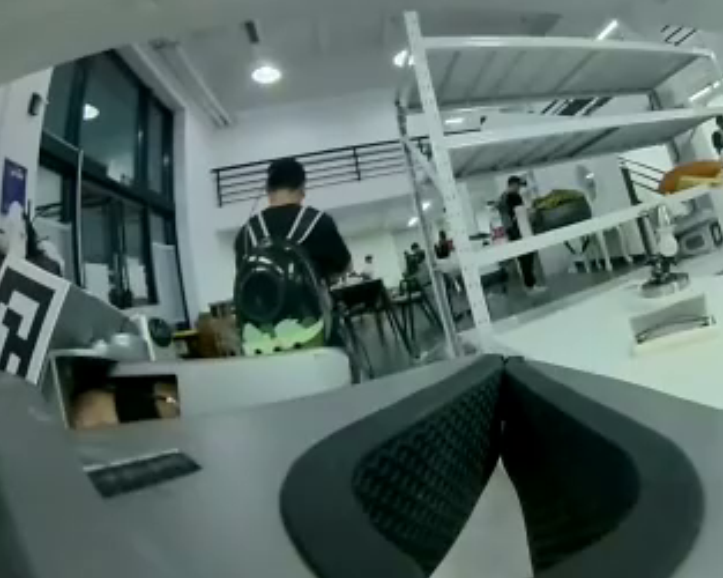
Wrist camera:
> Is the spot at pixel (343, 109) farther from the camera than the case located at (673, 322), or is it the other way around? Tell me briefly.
I'd go with the spot at pixel (343, 109).
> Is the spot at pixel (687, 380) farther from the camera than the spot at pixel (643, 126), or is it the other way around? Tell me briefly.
I'd go with the spot at pixel (643, 126).
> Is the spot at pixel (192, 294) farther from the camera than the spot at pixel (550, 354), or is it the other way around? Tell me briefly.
I'd go with the spot at pixel (192, 294).
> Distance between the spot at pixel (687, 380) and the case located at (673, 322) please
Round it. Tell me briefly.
Around 0.20 m, point to point.
